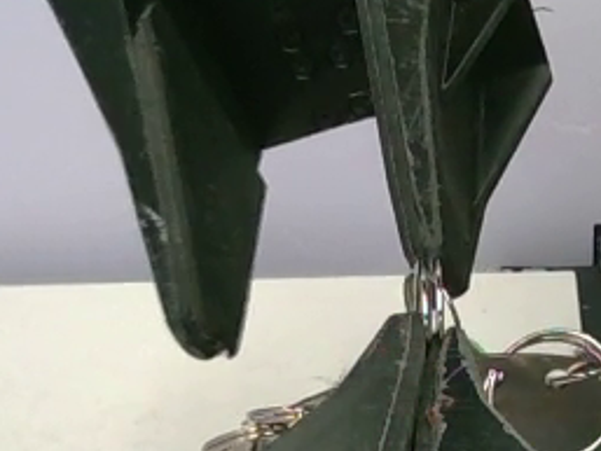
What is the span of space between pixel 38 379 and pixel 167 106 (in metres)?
0.611

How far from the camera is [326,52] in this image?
0.208m

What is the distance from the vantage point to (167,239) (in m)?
0.179

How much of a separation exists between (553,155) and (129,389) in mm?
395

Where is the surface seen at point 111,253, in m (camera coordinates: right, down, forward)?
(-0.176, 0.027, 0.916)

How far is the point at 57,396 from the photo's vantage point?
2.394ft

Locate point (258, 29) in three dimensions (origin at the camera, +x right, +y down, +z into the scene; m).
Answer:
(-0.008, -0.043, 0.206)

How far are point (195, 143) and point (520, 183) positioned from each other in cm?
64.4

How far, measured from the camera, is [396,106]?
0.541 feet

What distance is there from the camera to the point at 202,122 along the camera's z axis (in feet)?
0.638

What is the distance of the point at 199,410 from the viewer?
68.8 centimetres

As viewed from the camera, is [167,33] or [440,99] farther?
[167,33]

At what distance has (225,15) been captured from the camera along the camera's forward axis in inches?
8.08

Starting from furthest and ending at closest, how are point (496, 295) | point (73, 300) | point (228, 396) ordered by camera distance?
point (73, 300)
point (496, 295)
point (228, 396)

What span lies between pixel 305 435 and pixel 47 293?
0.801 meters

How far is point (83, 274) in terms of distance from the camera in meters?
0.933

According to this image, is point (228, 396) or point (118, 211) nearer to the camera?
point (228, 396)
